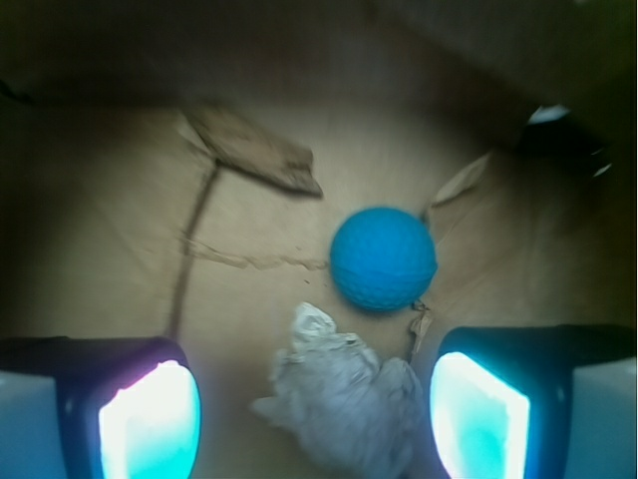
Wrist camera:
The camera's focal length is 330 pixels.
Measured point to point, the blue ball at pixel (x=384, y=257) and the white paper at pixel (x=344, y=404) are 4.8 cm apart.
The physical width of the blue ball at pixel (x=384, y=257) comes out to 3.7 cm.
